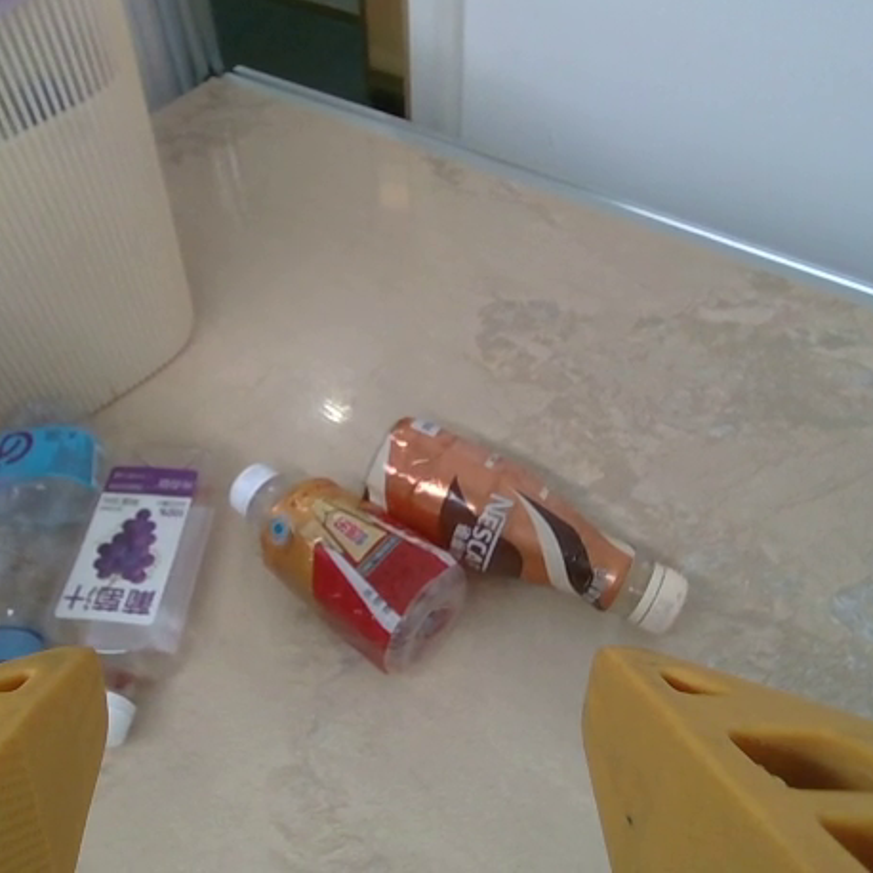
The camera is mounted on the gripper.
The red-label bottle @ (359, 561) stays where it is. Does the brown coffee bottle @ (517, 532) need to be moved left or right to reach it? left
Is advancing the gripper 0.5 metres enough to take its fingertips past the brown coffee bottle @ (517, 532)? yes
